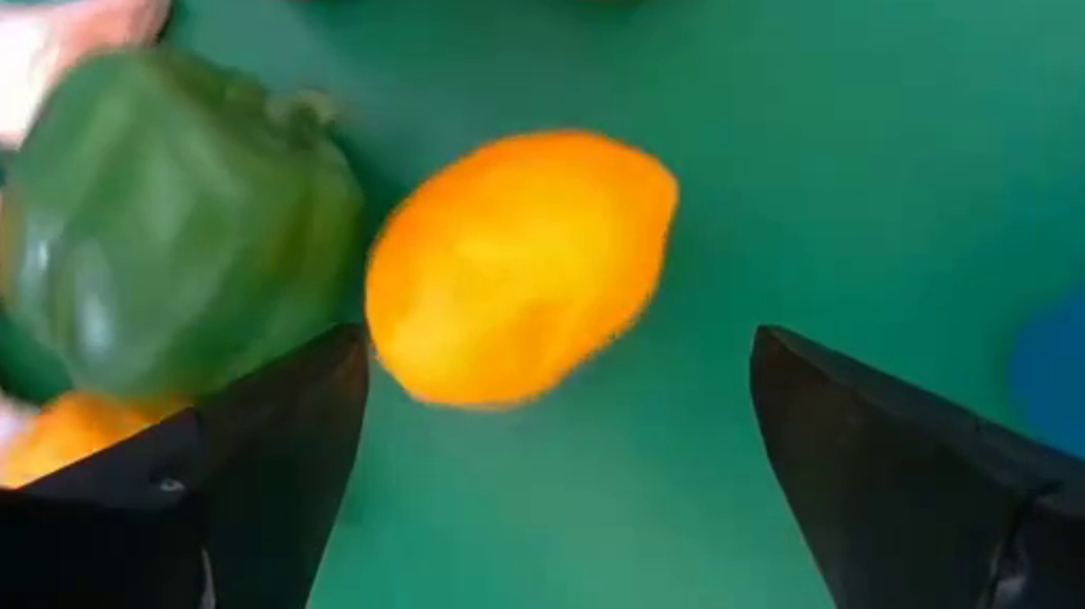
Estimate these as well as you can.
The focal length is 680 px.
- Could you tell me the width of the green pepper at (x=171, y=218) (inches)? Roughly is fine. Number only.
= 3
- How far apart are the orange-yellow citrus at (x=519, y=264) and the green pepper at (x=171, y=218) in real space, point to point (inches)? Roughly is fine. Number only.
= 3
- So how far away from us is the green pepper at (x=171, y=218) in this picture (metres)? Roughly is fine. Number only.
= 0.14
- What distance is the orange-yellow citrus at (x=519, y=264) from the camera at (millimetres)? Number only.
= 133
